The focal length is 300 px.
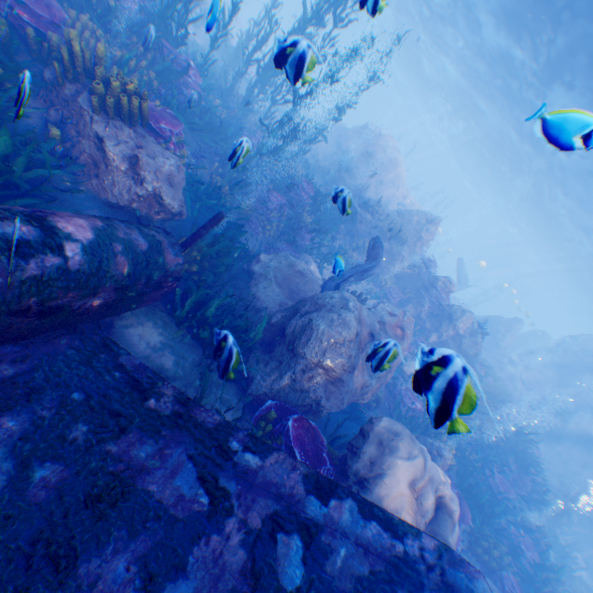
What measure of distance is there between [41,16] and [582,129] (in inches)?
363

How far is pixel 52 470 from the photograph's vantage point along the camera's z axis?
2.65m

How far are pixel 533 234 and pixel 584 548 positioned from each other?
34321 millimetres

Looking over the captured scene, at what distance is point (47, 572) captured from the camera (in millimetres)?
2150

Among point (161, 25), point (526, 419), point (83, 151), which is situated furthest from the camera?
point (526, 419)

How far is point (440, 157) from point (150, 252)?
232 ft

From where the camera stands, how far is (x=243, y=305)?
7.85 metres

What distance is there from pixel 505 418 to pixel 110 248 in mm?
17290

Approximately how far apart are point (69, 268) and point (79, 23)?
6.94 metres

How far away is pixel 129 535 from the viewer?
252 cm

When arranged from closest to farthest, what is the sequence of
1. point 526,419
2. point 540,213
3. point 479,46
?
point 526,419 → point 479,46 → point 540,213

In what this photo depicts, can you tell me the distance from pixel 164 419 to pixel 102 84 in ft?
18.8

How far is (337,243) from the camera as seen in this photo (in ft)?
49.7

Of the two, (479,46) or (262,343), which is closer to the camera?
(262,343)

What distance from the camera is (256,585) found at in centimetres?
260

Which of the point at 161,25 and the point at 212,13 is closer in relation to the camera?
the point at 212,13

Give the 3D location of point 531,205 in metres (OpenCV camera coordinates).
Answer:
(24.87, -9.60, 31.52)

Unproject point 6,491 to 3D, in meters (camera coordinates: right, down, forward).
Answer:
(-2.32, 1.57, 2.39)

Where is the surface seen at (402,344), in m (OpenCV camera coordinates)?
(3.20, 1.45, 9.01)

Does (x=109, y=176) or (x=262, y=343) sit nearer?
(x=109, y=176)

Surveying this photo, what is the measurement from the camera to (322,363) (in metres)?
6.16

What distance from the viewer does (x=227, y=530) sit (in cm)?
287

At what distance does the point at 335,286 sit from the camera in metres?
8.80
